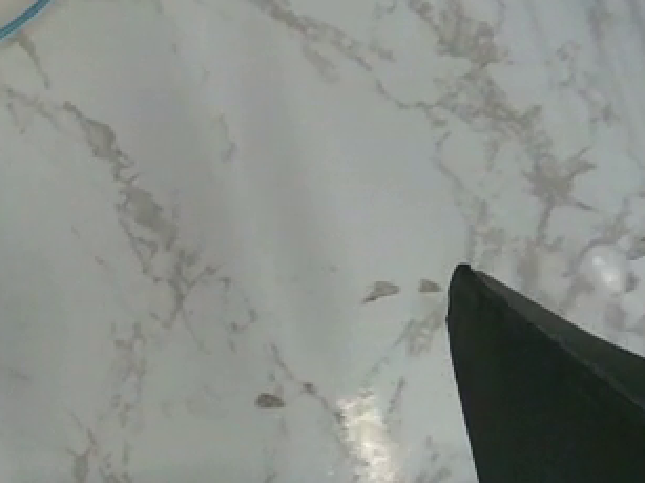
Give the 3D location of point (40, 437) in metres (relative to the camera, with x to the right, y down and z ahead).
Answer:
(-0.099, 0.069, 0.285)

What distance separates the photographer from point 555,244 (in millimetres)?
361

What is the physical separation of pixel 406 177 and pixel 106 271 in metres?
0.128

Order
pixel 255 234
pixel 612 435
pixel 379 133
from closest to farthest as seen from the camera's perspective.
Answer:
pixel 612 435 < pixel 255 234 < pixel 379 133

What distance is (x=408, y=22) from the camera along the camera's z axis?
357 millimetres

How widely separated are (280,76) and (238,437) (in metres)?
0.143

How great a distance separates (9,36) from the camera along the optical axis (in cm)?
30.3

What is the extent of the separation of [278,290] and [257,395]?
0.040 metres

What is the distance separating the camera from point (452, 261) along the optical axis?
34.5cm

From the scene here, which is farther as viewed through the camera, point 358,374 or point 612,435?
point 358,374

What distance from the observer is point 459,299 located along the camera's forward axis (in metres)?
0.150

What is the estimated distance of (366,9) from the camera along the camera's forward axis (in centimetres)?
35.2

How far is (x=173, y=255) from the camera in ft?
1.015

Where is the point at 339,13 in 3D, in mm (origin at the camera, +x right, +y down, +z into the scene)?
(7, -97, 348)

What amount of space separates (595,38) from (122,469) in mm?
276

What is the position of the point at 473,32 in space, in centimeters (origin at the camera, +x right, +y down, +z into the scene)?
(6.5, -9.2, 36.6)

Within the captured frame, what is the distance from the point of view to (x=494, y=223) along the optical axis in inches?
13.92

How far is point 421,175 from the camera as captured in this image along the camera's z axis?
34.7 cm

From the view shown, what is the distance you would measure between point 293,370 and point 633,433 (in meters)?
0.234

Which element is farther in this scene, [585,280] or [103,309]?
[585,280]

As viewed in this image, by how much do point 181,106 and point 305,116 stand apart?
2.01 inches

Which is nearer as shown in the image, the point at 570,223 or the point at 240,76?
the point at 240,76

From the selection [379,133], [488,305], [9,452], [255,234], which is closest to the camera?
[488,305]
